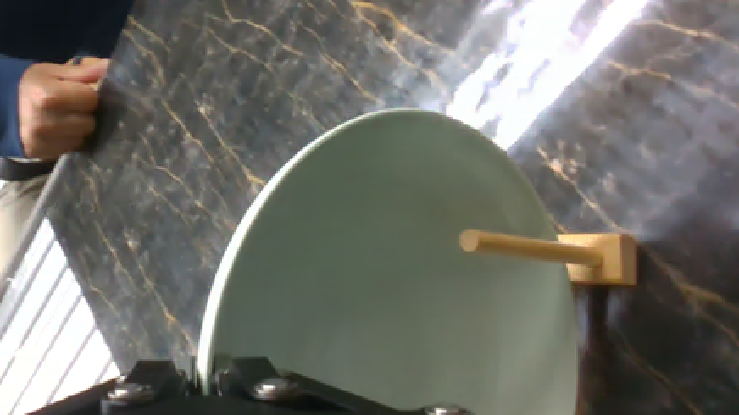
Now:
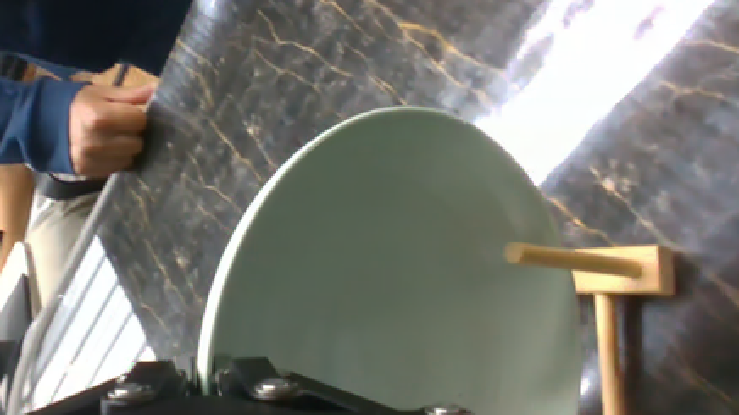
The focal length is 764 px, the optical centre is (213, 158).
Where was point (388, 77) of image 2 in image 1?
[341, 56]
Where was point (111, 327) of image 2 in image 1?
[59, 311]
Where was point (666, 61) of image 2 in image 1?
[617, 42]
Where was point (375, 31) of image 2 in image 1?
[328, 9]
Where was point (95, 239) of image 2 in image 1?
[45, 221]
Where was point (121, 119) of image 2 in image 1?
[72, 98]
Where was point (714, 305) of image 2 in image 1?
[660, 290]
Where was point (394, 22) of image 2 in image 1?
[346, 1]
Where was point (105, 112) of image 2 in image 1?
[56, 91]
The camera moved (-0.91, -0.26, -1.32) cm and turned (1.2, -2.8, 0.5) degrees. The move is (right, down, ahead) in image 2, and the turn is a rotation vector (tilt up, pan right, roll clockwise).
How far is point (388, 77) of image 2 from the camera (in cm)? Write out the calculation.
In image 1: (341, 56)
Lens distortion: small
Corrected for the turn = (341, 56) rotated by (-1.2, 2.8, -0.5) degrees = (379, 70)
Shift in x = 379 - 388 = -9 px, too small to triangulate
Depth by eye: about 51.7 cm
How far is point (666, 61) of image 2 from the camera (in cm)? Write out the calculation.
In image 1: (617, 42)
Lens distortion: small
Corrected for the turn = (617, 42) rotated by (-1.2, 2.8, -0.5) degrees = (664, 52)
Shift in y = 52 - 61 = -9 px, too small to triangulate
Depth by eye: about 37.5 cm
